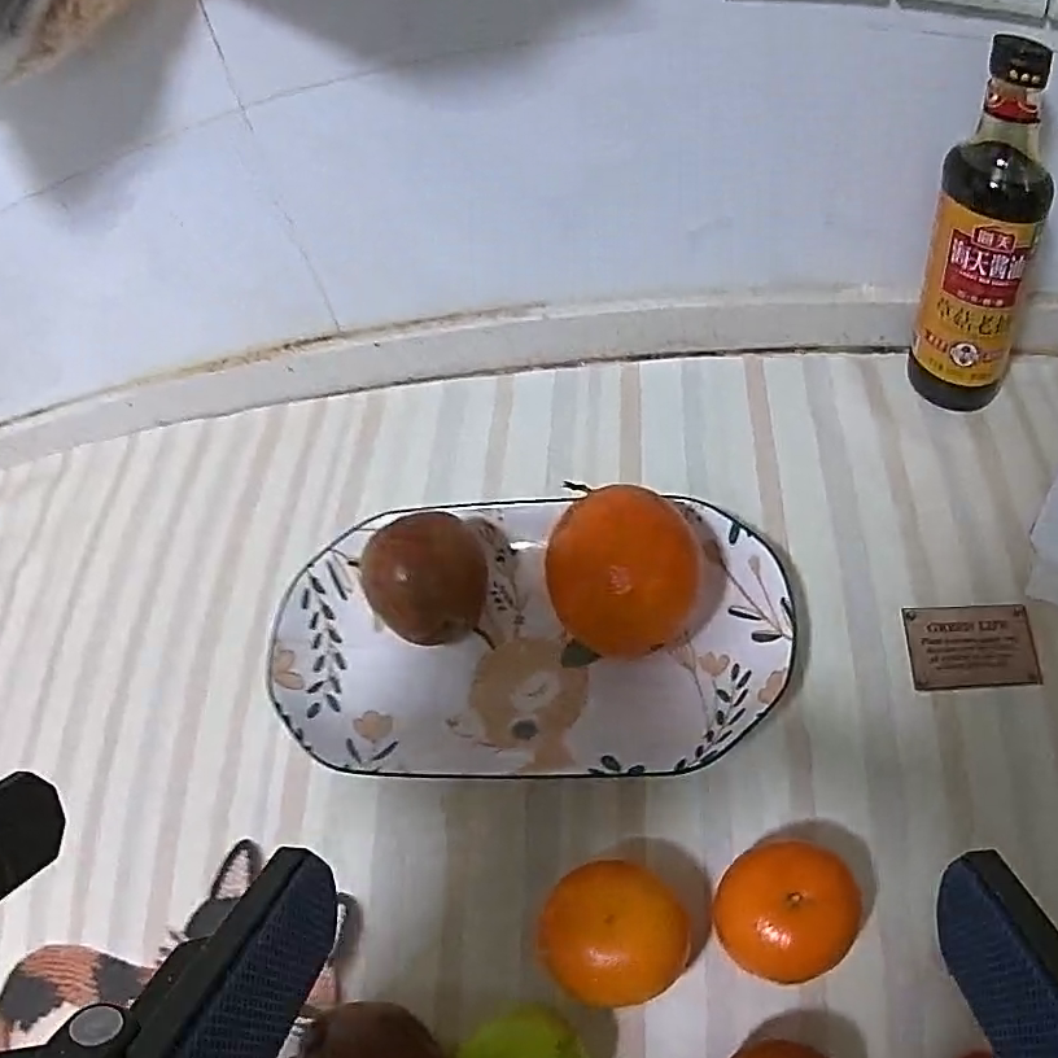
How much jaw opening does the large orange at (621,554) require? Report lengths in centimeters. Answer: 7.1 cm or so.
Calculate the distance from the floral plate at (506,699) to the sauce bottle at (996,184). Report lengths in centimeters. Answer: 37.4 cm
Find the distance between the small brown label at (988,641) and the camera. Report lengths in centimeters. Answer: It's 40.3 cm away.
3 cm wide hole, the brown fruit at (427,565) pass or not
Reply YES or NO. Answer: NO
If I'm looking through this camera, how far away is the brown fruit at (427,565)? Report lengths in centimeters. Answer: Maybe 38.0 cm.
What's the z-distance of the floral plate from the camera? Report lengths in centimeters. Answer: The camera is 40.4 cm from the floral plate.
